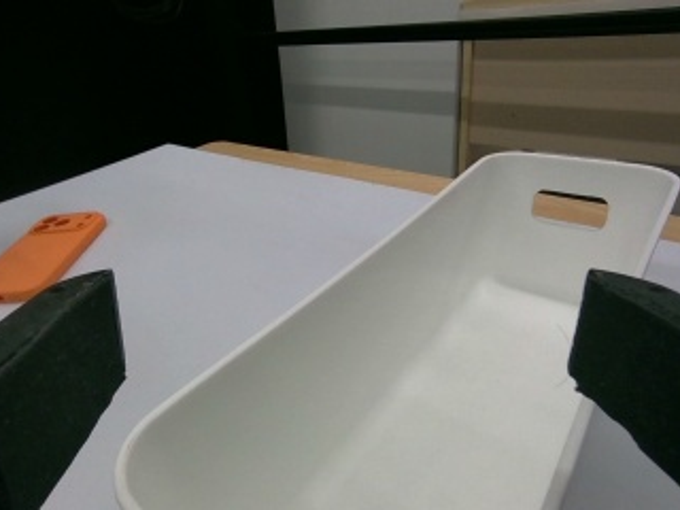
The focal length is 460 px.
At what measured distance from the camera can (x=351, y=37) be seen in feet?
3.964

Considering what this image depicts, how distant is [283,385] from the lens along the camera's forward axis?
0.172 meters

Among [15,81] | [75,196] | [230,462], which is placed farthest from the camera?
[15,81]

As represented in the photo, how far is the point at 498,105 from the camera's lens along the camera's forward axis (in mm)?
1416

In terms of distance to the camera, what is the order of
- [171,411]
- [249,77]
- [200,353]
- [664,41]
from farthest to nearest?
[249,77]
[664,41]
[200,353]
[171,411]

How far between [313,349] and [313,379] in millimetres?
14

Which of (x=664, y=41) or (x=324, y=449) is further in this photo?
(x=664, y=41)

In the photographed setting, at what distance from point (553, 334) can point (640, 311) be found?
0.725 ft

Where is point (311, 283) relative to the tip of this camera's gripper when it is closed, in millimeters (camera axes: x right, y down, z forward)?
(-22, 16, 239)

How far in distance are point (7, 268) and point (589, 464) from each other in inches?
17.65

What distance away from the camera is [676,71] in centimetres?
115.2

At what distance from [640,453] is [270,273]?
25.6cm

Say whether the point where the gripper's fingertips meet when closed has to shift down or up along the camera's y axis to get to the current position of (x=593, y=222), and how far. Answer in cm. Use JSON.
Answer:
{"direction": "up", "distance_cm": 3.5}

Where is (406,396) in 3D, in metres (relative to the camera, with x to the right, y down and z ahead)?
(0.035, 0.075, 0.248)

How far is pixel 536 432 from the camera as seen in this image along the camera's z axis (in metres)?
0.227

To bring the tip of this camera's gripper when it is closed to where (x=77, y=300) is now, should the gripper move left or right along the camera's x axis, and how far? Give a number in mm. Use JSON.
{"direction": "left", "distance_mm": 44}

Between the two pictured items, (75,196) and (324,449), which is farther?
(75,196)

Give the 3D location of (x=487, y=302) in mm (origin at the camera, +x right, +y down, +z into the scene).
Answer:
(97, 32, 314)

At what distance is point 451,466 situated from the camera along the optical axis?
0.697ft

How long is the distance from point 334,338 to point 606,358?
0.386ft

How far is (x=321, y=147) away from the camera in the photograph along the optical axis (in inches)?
72.45

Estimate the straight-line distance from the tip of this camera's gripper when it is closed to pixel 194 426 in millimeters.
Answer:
70

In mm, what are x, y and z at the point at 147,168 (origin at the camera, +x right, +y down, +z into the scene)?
(-273, -122, 634)

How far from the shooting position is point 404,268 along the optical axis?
0.229m

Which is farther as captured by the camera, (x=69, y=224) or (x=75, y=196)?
(x=75, y=196)

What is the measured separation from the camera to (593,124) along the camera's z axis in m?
1.295

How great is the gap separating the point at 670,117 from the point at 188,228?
124.9 cm
